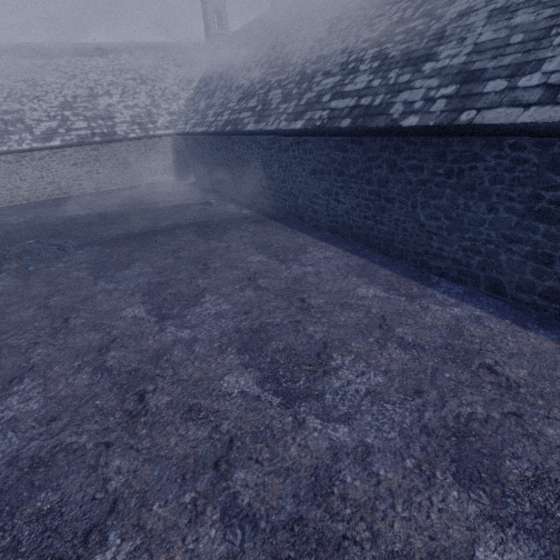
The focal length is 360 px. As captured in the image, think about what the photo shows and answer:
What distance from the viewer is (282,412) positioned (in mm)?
4392

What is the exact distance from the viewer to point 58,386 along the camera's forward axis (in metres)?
5.27

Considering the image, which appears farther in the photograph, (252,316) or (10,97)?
(10,97)

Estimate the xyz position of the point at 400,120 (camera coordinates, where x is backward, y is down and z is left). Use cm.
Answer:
(-697, -315, -238)

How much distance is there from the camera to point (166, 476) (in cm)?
376

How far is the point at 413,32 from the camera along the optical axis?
27.3 ft

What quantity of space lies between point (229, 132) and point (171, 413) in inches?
499

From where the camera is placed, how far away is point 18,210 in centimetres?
1874

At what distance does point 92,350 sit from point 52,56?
87.7ft

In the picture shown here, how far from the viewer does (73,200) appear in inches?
787

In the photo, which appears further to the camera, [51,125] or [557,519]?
[51,125]

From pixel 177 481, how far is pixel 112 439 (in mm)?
1115

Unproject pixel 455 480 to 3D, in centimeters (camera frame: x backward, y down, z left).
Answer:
(-342, 192, -168)

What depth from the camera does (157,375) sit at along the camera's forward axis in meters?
5.29

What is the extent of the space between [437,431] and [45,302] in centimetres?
814

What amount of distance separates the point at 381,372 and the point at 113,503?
3.44m

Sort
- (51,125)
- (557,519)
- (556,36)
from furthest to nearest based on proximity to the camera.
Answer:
(51,125), (556,36), (557,519)

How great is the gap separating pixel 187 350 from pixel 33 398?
2.17 metres

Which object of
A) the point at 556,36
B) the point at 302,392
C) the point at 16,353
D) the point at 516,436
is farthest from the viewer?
the point at 16,353

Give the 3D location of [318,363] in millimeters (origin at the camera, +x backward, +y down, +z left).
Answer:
(-5170, 1214, -558)

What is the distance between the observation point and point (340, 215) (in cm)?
970

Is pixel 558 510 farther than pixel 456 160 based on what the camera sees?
No

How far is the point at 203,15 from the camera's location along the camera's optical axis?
1096 inches
